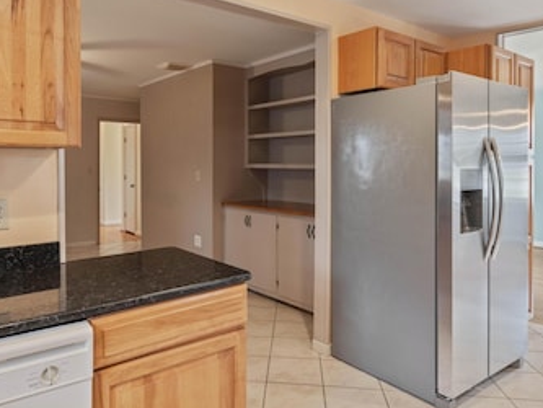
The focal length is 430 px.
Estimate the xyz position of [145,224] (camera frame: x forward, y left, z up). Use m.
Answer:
(5.91, 1.75, -0.26)

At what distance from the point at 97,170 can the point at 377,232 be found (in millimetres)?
5127

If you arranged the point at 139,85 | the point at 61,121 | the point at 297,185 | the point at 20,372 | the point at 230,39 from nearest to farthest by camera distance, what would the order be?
1. the point at 20,372
2. the point at 61,121
3. the point at 230,39
4. the point at 297,185
5. the point at 139,85

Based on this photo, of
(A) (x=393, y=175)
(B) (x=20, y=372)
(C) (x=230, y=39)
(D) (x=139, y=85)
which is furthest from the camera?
(D) (x=139, y=85)

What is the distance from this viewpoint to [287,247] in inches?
157

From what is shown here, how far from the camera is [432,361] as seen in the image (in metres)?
2.49

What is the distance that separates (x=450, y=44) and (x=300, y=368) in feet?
9.83

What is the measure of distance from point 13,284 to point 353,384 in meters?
2.01

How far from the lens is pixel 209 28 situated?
3465mm

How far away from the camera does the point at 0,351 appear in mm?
1167

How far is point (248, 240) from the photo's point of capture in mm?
4385

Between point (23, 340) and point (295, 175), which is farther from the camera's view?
point (295, 175)

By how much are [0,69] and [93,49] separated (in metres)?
2.96

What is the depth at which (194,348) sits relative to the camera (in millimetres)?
1593

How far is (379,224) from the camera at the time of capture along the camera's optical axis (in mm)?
2683

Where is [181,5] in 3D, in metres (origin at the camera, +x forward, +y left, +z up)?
(2.96, 0.65, 1.42)

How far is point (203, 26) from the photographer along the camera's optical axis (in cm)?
342

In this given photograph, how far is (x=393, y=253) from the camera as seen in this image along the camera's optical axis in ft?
8.58

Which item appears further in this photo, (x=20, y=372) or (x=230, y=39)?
(x=230, y=39)

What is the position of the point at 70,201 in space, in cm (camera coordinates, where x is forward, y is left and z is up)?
(630, 302, 5)

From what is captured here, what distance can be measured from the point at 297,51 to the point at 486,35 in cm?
166

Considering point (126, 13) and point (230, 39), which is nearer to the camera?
point (126, 13)

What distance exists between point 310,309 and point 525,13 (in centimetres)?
288
